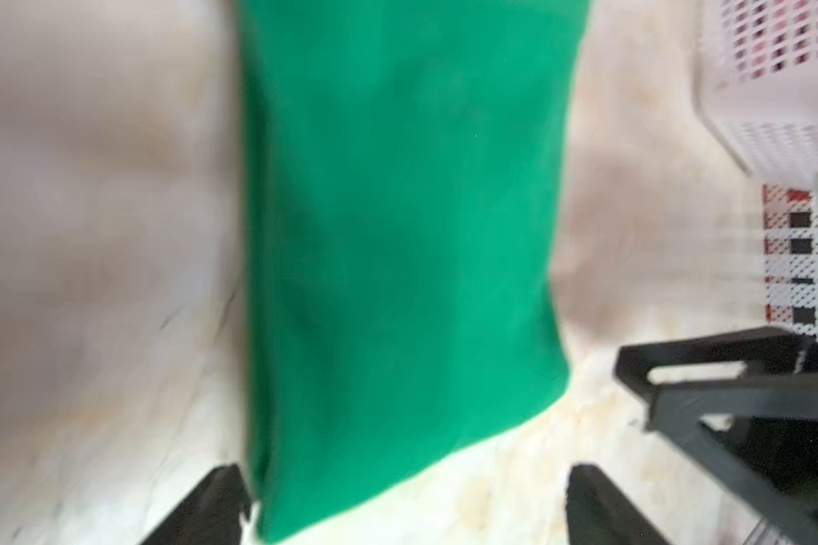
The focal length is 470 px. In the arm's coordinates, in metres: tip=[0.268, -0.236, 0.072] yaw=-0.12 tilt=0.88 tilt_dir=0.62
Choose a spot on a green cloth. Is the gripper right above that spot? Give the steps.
Green cloth: at (410, 25)
Where the gripper would land: (285, 437)
Error right in the picture ≈ 0.031 m
Error up in the picture ≈ 0.111 m
Picture right, in the arm's axes = (cos(yaw), sin(yaw)) = (cos(-0.12), sin(-0.12)) = (0.993, -0.120)
Picture up, in the arm's axes = (-sin(yaw), cos(yaw)) = (0.120, 0.993)
Move = error right × picture right + error up × picture up = 0.031 × (0.993, -0.120) + 0.111 × (0.120, 0.993) = (0.044, 0.107) m
Goal = tip + move = (0.268, -0.236) + (0.044, 0.107) = (0.312, -0.129) m
Length of the move = √(0.044² + 0.107²) = 0.116 m
Lined up (within 0.02 m)? 0.116 ≥ 0.02, so no
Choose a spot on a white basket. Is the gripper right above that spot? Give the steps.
White basket: at (790, 13)
Where the gripper would land: (285, 437)
Error right in the picture ≈ 0.379 m
Error up in the picture ≈ 0.218 m
Picture right, in the arm's axes = (cos(yaw), sin(yaw)) = (cos(-0.12), sin(-0.12)) = (0.993, -0.120)
Picture up, in the arm's axes = (-sin(yaw), cos(yaw)) = (0.120, 0.993)
Move = error right × picture right + error up × picture up = 0.379 × (0.993, -0.120) + 0.218 × (0.120, 0.993) = (0.403, 0.171) m
Goal = tip + move = (0.268, -0.236) + (0.403, 0.171) = (0.671, -0.065) m
Length of the move = √(0.403² + 0.171²) = 0.438 m
Lined up (within 0.02 m)? 0.438 ≥ 0.02, so no
